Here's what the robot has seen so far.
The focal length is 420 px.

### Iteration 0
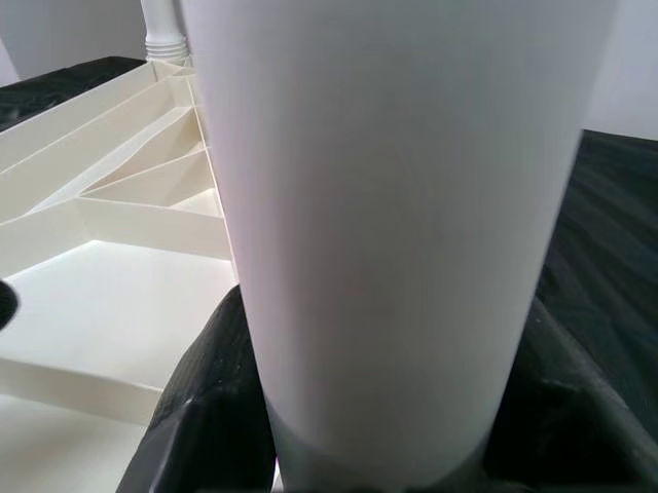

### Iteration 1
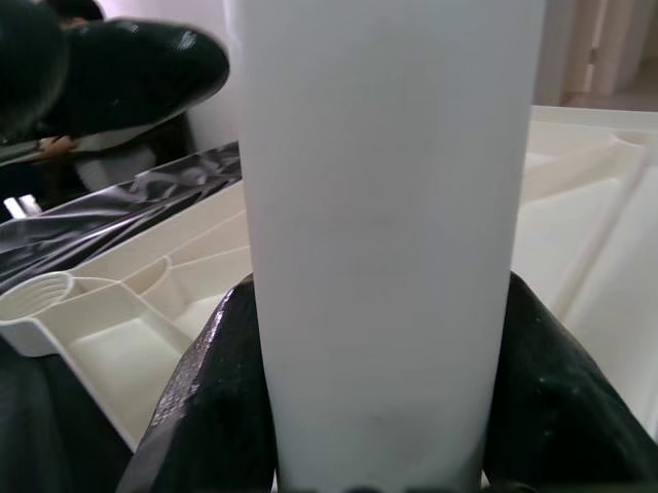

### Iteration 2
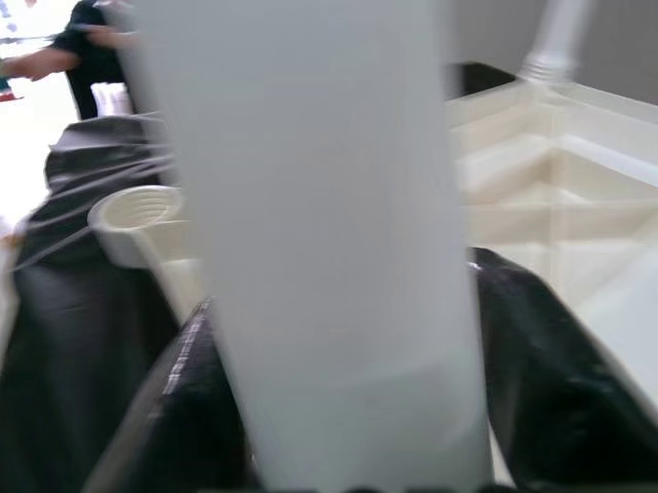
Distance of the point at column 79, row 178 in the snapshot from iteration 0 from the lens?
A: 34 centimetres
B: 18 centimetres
A
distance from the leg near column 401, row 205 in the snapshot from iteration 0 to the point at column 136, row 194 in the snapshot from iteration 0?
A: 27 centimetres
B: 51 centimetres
A
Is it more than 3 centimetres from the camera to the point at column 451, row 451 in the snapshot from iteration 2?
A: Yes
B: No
A
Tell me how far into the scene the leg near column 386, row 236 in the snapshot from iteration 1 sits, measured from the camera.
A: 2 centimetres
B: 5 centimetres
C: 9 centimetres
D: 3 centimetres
B
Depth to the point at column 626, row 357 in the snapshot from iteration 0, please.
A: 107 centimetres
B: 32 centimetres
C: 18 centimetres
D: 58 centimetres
C
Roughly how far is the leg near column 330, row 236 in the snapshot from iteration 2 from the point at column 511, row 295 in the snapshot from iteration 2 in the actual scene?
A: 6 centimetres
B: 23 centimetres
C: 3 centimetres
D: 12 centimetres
C
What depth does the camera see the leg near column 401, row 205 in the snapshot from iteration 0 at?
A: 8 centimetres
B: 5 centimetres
B
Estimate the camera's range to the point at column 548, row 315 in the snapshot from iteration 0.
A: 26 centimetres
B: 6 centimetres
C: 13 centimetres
B
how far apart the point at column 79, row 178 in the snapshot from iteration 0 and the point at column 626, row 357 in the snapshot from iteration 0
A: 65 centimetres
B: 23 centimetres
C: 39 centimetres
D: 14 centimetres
C
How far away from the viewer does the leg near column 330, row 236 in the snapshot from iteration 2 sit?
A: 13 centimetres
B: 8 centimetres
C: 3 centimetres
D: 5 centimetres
D
